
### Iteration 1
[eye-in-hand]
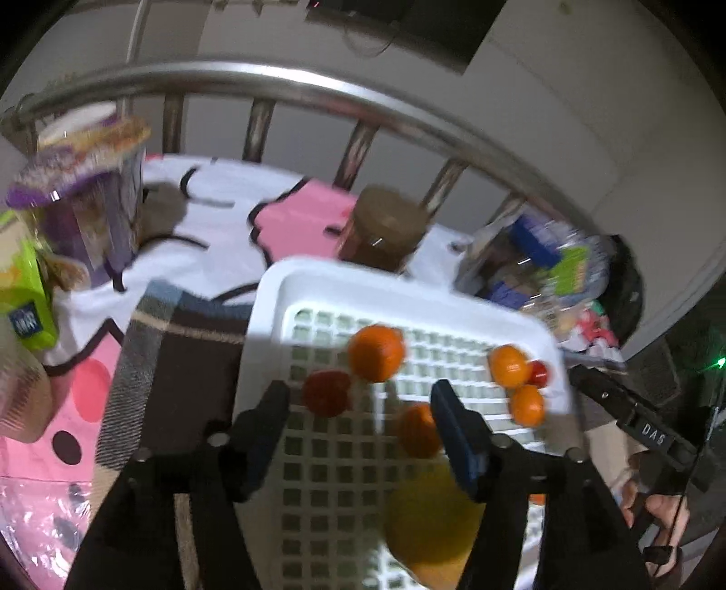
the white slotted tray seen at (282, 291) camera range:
184mm
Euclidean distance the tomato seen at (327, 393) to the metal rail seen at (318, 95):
331mm

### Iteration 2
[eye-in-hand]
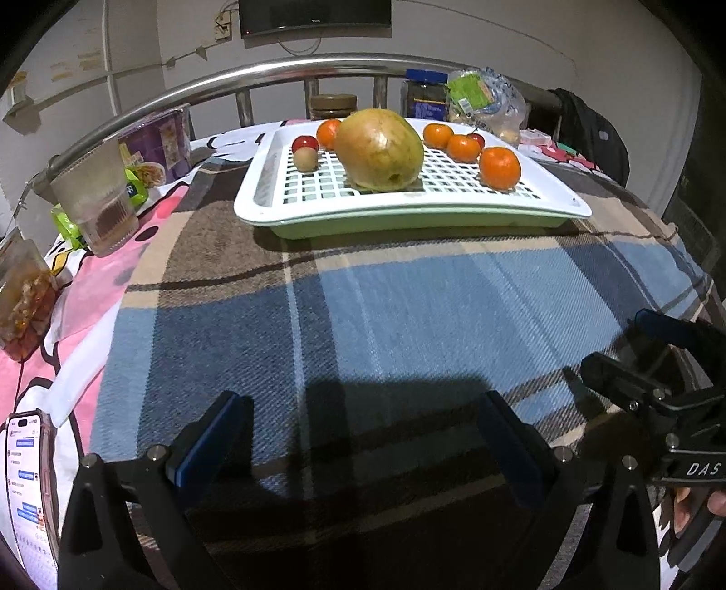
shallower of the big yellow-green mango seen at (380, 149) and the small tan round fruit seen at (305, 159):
the big yellow-green mango
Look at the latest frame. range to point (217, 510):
84mm
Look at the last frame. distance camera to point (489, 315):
151mm
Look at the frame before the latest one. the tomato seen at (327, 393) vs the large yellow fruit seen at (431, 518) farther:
the tomato
